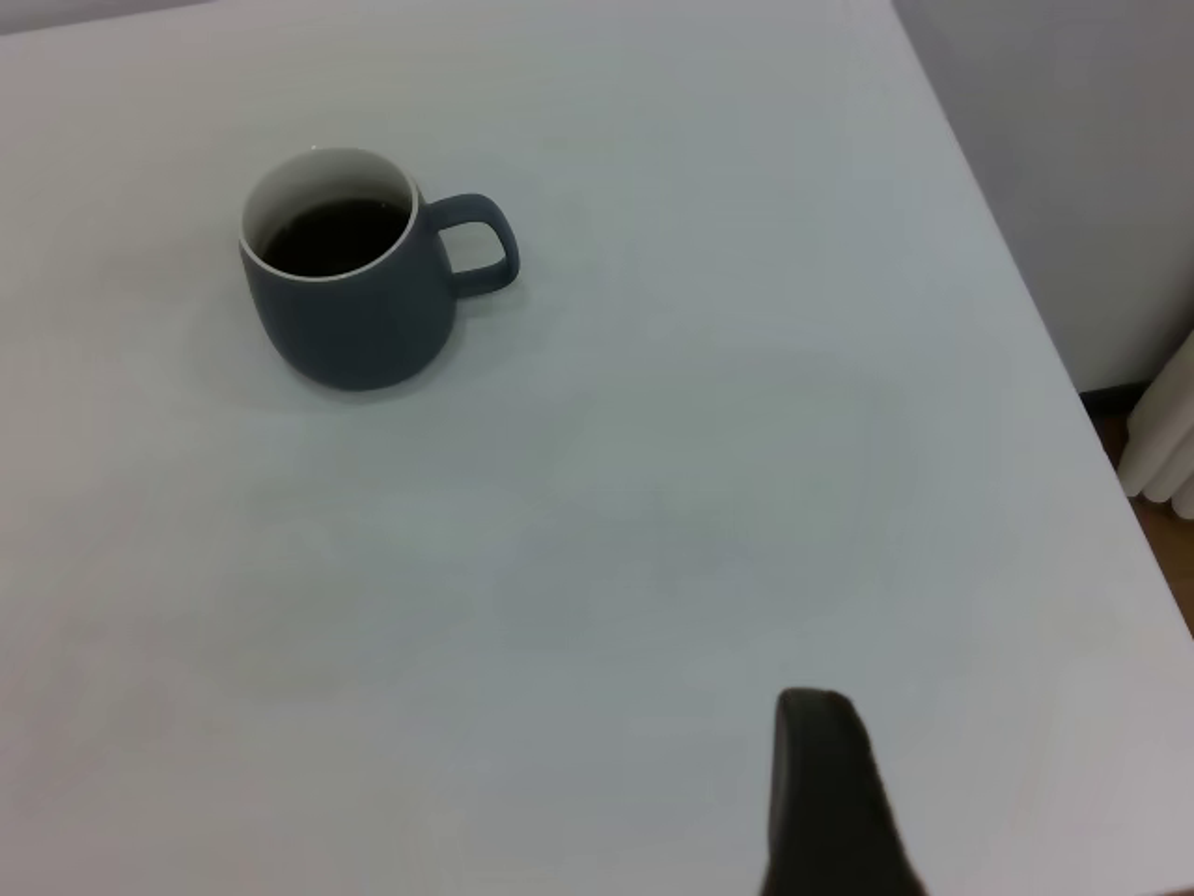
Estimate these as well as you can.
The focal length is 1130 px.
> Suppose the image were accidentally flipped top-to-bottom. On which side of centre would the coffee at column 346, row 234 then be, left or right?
Left.
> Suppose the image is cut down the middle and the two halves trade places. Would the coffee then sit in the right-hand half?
Yes.
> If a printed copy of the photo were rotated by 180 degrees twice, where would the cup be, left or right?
Left.
